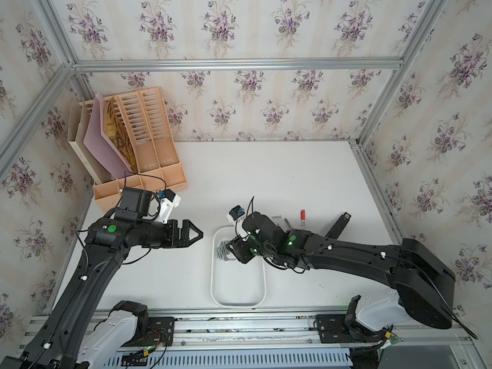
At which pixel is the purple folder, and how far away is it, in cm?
(96, 141), 85.6 cm
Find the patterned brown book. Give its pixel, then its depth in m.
(116, 131), 0.994 m
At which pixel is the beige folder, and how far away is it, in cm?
(78, 127), 84.2 cm
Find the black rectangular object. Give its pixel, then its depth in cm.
(336, 230), 94.7 cm
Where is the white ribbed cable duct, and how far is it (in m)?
(304, 358), 0.714 m
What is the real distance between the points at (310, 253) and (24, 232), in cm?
77.9
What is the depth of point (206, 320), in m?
0.78
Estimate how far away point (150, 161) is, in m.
1.14
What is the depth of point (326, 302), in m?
0.81
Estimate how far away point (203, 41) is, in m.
0.94
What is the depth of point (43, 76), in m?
0.84
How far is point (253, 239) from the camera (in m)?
0.65
